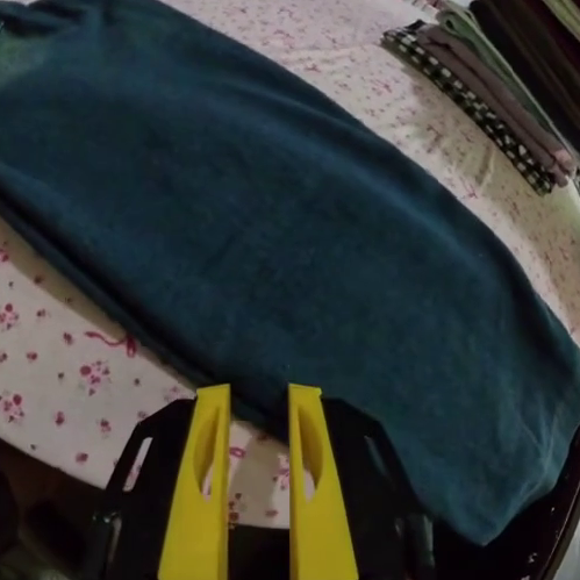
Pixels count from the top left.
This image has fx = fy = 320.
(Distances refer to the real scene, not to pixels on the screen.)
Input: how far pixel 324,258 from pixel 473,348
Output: ~152mm
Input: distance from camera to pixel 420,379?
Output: ~229mm
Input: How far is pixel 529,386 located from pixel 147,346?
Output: ~347mm
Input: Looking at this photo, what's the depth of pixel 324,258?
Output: ~237mm
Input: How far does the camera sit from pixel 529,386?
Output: ~272mm
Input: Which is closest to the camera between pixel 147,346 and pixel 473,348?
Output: pixel 147,346
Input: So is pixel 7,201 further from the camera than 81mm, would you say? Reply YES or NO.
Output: YES
